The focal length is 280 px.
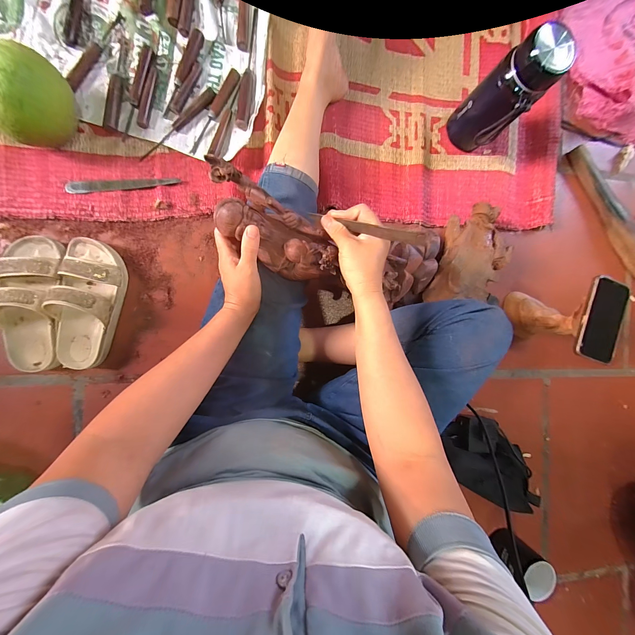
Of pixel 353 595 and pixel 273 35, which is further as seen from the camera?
pixel 273 35

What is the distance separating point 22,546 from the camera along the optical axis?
0.540 ft

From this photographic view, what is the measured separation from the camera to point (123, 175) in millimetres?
521

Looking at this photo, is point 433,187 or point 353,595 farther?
point 433,187

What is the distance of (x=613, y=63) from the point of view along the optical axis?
682mm

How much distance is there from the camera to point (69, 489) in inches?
8.20

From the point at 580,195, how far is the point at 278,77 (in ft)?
2.51

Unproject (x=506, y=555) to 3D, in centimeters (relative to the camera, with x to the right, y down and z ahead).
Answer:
(41.1, 51.7, 60.2)

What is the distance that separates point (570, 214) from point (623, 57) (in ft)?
1.30

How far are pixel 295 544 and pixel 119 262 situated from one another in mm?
544

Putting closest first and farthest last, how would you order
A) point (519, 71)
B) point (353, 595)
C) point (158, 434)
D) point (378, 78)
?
point (353, 595) → point (158, 434) → point (519, 71) → point (378, 78)

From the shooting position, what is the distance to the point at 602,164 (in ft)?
2.35

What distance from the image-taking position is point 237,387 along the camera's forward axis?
38.6 centimetres

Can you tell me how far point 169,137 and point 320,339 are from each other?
0.49 meters

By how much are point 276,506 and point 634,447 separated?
0.99m

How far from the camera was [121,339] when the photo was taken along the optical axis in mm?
525

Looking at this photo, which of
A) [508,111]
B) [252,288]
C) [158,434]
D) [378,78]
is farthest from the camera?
[378,78]

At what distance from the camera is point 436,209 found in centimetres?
63.2

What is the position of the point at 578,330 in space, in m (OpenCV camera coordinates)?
(0.469, 0.023, 0.498)

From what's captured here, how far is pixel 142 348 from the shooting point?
538mm

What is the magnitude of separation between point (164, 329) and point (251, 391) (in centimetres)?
27.4

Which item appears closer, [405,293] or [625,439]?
[405,293]

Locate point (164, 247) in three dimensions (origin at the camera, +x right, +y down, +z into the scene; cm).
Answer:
(-29.9, -13.6, 54.0)
